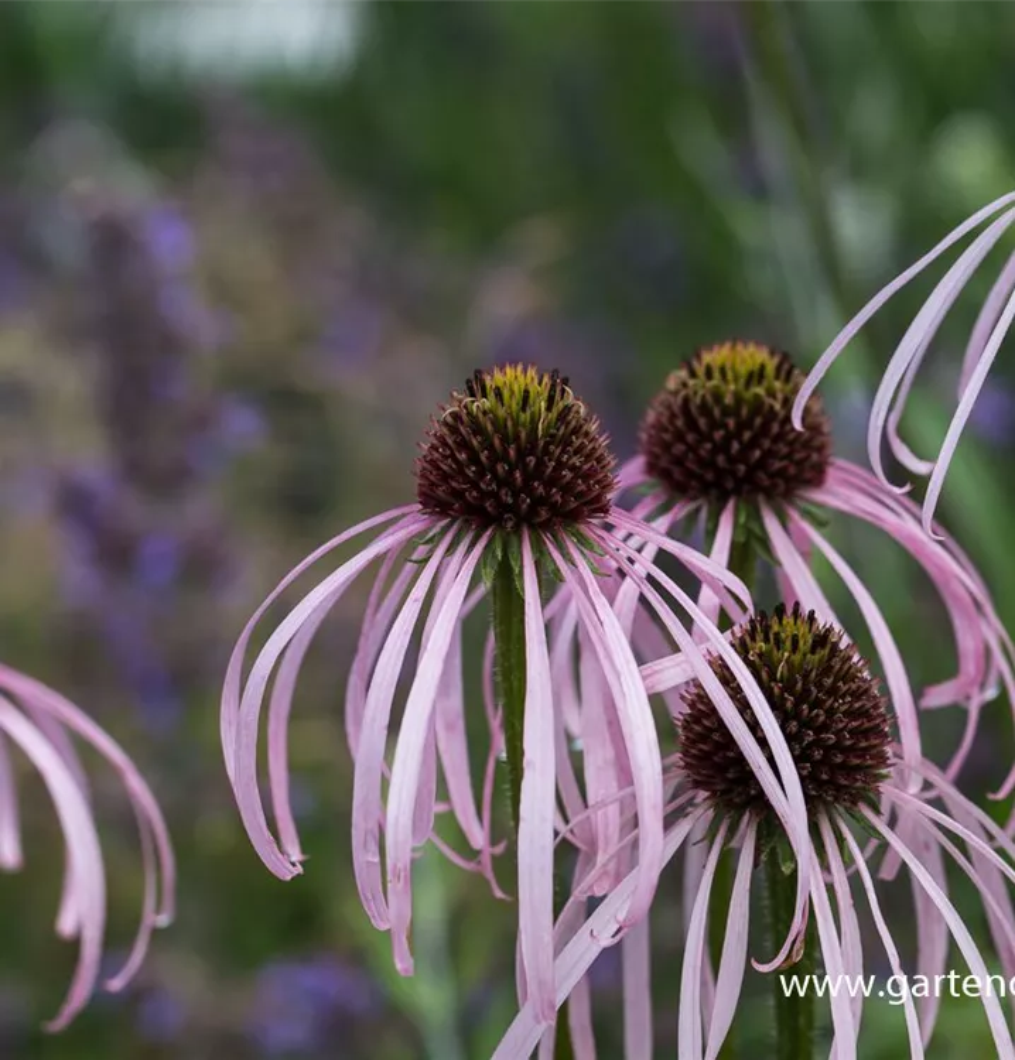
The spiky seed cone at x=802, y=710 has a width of 1.1 inches.
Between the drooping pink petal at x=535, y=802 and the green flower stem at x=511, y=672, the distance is 1.6 inches.
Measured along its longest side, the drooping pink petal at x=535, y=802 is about 2.2 inches.
